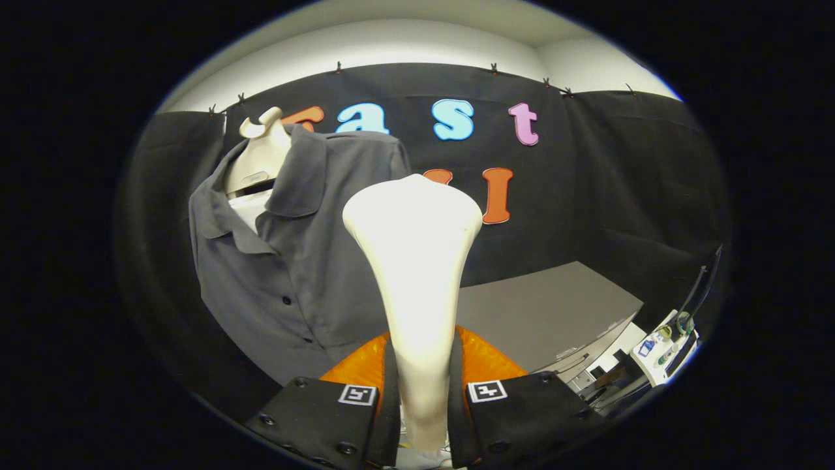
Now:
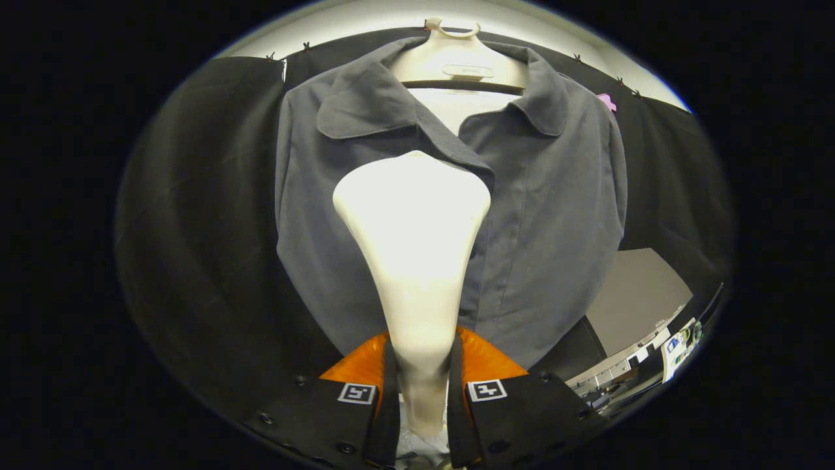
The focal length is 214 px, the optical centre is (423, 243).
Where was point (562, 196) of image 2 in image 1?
[331, 254]
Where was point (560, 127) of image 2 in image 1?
[318, 202]
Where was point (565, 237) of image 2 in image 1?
[350, 285]
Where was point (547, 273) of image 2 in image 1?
[348, 313]
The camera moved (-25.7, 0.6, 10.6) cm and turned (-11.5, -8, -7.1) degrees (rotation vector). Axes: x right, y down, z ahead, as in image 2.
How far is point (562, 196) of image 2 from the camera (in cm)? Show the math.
Match in image 1: (331, 254)
Lens distortion: too large to triangulate
Depth ≈ 20.8 cm
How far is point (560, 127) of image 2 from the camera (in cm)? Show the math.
Match in image 1: (318, 202)
Lens distortion: too large to triangulate
Depth ≈ 16.3 cm
